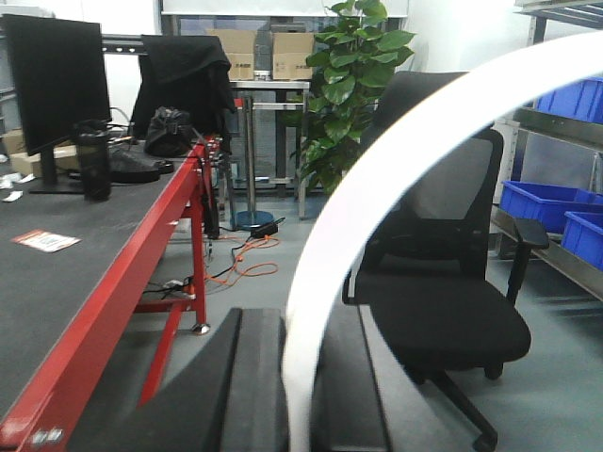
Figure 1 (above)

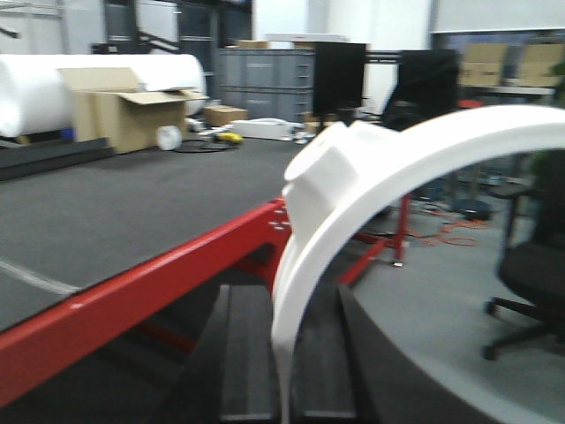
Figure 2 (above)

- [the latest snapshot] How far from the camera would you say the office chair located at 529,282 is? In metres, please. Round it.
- ~1.5 m
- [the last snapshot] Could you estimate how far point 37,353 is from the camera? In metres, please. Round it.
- ~0.7 m
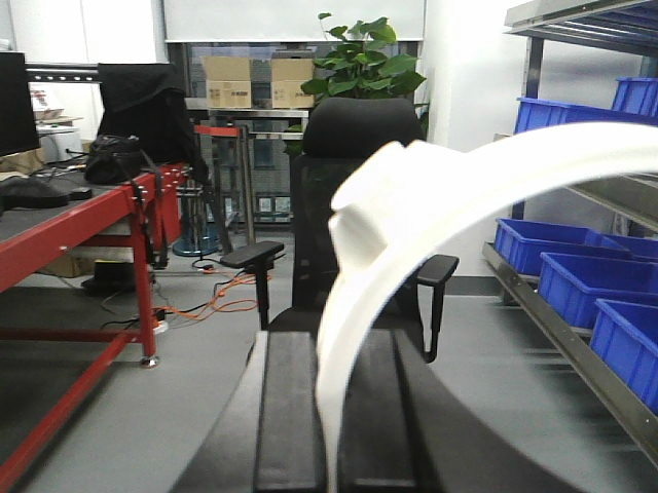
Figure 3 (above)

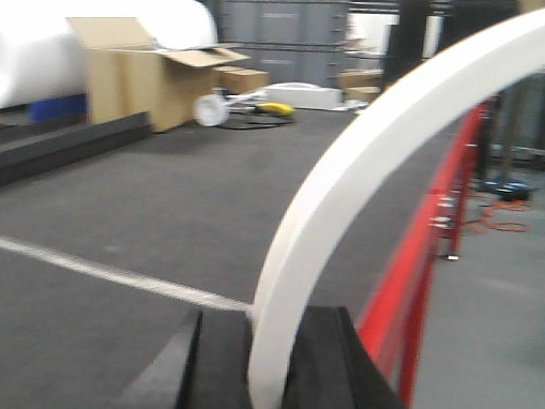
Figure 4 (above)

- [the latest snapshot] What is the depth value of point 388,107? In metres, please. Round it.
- ~0.1 m
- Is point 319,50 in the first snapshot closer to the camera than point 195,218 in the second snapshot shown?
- Nope
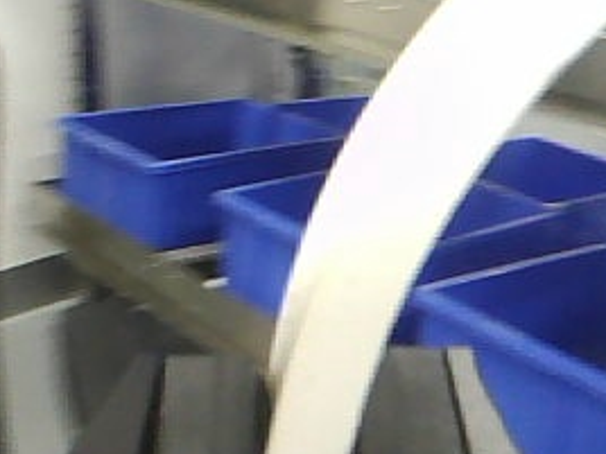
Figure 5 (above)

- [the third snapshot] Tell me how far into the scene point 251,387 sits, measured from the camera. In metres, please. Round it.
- ~0.1 m
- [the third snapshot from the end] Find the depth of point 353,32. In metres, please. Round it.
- ~3.1 m
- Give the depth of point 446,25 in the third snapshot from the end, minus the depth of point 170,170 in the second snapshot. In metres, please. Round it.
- 1.0 m
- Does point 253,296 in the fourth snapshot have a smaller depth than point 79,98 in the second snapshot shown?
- Yep
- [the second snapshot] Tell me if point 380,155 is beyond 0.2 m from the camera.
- Nope
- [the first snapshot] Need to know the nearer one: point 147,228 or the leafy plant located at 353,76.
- Point 147,228
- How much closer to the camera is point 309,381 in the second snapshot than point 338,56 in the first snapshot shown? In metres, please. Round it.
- 2.7 m
